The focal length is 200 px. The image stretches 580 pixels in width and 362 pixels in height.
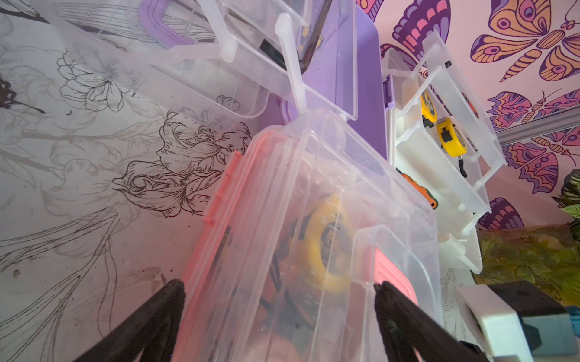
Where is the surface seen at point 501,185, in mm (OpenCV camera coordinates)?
(665, 23, 609)

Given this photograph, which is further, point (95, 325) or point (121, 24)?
point (121, 24)

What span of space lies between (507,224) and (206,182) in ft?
2.71

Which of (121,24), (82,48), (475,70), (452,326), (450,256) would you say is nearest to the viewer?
(82,48)

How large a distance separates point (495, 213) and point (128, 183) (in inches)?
34.90

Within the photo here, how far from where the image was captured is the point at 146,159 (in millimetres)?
172

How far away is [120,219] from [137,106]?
92 mm

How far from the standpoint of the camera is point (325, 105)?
0.17 m

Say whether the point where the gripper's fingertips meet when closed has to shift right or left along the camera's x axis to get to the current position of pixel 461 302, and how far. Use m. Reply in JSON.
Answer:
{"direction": "right", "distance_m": 0.142}

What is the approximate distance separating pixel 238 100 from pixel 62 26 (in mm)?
149

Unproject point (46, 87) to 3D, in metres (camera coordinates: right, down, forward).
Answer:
(-0.171, -0.062, 0.148)

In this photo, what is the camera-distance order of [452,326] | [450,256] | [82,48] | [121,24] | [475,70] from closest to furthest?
1. [82,48]
2. [121,24]
3. [450,256]
4. [452,326]
5. [475,70]

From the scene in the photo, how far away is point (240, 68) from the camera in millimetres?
150

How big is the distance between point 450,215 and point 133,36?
54.5 cm

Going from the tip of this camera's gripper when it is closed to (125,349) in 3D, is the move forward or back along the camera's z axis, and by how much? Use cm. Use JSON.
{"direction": "back", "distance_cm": 4.2}

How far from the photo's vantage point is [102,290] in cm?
13.8

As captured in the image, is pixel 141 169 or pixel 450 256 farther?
pixel 450 256

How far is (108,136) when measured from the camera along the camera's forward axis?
16.1 cm

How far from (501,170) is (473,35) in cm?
44.0

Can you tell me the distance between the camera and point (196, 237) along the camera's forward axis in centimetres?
17.8

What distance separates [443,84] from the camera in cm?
29.2

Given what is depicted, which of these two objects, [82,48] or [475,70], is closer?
[82,48]

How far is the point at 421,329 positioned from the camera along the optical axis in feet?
0.23

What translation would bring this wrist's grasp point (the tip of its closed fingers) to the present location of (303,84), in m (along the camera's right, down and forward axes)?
(0.017, -0.115, 0.055)

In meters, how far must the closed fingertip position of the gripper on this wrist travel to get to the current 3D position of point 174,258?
0.11

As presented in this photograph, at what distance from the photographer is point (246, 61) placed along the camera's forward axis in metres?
0.14

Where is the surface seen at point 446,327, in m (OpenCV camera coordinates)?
(0.302, 0.255, 0.368)
